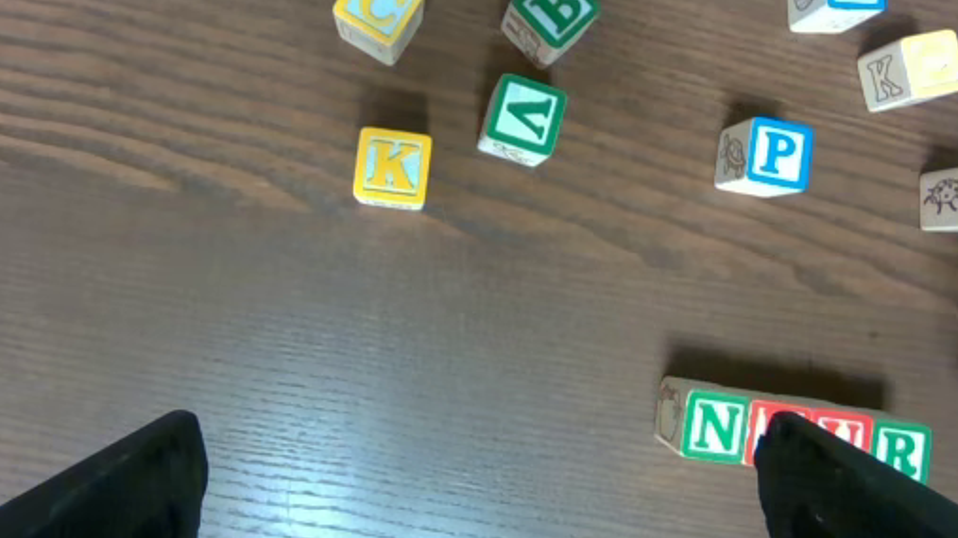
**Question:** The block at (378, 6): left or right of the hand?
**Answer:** Left

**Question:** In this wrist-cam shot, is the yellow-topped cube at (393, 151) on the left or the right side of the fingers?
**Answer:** Left

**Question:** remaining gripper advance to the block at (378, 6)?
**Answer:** 206 millimeters

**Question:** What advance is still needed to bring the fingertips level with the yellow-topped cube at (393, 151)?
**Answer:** 176 millimeters

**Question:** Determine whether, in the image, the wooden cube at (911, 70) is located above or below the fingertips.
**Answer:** Above

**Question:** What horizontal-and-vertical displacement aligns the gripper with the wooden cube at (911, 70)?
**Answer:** Right: 207 millimeters; up: 14 millimeters

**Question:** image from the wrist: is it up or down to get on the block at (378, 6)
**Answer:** Up

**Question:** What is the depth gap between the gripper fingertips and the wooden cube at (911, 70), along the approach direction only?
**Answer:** 222 millimeters

